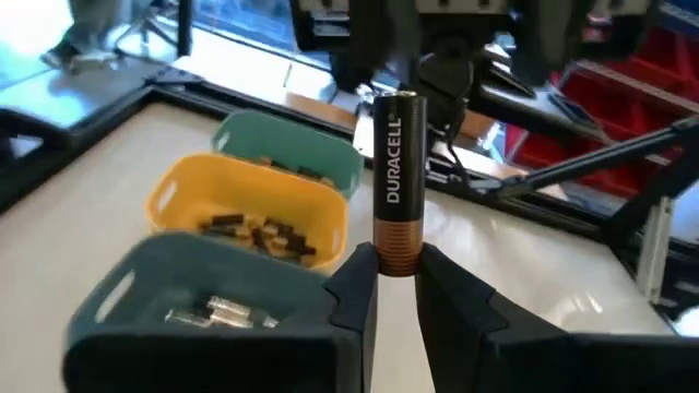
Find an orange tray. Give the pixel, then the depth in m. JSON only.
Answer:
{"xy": [197, 186], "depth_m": 0.333}

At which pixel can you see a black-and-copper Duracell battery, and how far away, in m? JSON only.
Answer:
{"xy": [398, 165], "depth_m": 0.090}

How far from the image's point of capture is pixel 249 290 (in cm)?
27.6

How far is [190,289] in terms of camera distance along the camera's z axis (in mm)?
271

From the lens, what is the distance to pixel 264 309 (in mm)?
279

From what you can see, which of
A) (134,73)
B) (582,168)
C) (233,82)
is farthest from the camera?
(134,73)

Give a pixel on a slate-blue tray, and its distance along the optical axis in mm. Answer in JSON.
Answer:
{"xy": [131, 300], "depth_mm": 236}

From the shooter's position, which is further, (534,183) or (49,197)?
(534,183)

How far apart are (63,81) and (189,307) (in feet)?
7.176

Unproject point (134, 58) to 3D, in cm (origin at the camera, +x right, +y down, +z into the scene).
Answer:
(-139.7, -91.0, 224.5)

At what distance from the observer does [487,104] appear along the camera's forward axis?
2.780 feet

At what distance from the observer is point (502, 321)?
6.1 centimetres

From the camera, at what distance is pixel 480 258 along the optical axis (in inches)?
17.12

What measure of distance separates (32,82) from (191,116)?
1916 millimetres

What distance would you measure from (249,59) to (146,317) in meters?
2.858

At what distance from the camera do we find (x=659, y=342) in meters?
0.035

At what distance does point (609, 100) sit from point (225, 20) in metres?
2.936

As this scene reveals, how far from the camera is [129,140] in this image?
15.49 inches

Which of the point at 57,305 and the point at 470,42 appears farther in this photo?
the point at 57,305

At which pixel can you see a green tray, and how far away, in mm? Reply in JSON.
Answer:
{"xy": [318, 153], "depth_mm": 430}

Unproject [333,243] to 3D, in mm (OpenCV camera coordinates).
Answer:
(-17, 40, 323)
